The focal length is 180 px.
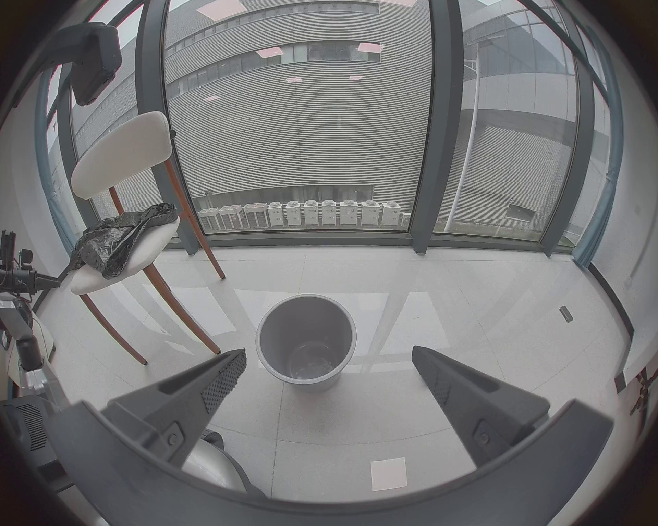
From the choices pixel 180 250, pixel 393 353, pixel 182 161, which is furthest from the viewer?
pixel 180 250

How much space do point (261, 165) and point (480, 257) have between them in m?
1.41

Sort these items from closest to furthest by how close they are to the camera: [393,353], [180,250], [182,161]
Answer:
1. [393,353]
2. [182,161]
3. [180,250]

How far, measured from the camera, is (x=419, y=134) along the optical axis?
2.280 ft

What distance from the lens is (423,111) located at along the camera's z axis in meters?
0.62

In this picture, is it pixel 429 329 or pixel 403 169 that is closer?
pixel 429 329

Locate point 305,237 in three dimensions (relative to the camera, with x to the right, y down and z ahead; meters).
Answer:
(-0.129, -0.162, 1.024)

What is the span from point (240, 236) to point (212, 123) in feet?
2.25

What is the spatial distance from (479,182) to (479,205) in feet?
0.53

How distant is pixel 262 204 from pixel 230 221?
274 mm

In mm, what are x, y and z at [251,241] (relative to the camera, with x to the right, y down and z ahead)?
(-472, -144, 1053)

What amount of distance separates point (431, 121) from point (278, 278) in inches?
42.22

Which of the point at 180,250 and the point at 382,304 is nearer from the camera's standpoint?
the point at 382,304

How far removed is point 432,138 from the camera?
0.66 m

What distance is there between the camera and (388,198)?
36.93 inches

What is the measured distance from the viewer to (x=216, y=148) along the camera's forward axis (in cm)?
77.0

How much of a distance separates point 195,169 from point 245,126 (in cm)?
42.1

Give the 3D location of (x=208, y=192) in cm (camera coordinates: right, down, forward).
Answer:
(-74.4, -45.2, 94.5)

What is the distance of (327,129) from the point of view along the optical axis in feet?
2.38

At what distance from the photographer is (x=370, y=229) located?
1058 millimetres

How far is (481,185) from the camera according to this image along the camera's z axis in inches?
30.89

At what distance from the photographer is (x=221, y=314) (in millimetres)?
696

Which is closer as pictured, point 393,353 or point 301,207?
point 393,353
